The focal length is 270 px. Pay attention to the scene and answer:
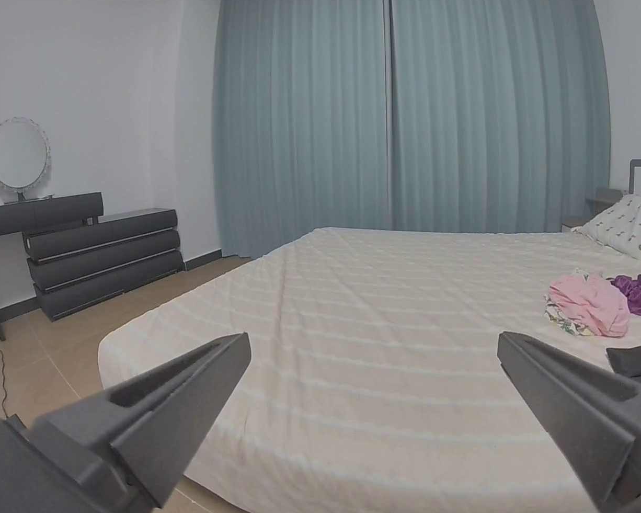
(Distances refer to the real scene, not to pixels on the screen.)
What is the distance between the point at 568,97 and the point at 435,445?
2.15 m

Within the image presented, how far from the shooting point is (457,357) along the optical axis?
1.664 feet

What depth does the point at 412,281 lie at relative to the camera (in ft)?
2.92

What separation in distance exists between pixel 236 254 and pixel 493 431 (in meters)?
2.61

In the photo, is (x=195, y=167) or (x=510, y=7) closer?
(x=510, y=7)

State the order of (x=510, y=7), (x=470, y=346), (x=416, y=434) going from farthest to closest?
(x=510, y=7) → (x=470, y=346) → (x=416, y=434)

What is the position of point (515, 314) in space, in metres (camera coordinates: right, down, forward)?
(0.498, 0.173, 0.601)

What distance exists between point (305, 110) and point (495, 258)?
174.9cm

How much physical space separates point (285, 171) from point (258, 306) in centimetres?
161.9

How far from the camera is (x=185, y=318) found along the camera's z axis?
28.69 inches

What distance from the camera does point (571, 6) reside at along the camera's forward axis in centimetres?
85.0

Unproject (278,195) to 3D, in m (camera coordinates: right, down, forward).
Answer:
(-0.366, -0.505, 2.287)

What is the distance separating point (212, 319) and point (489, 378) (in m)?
0.68

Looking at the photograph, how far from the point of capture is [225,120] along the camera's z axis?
7.559 ft

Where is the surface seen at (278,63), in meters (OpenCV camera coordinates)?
(-0.411, -1.587, 1.932)

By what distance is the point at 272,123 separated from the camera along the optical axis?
2114mm

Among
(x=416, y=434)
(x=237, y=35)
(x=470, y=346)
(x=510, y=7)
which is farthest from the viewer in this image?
(x=237, y=35)

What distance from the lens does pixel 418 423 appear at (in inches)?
14.83

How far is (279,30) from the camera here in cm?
183.8

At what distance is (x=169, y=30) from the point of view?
1.81 metres

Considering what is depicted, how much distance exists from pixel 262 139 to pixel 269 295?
1.75 metres

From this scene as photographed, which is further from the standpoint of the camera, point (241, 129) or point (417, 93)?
point (241, 129)

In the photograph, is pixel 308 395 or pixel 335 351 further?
pixel 335 351
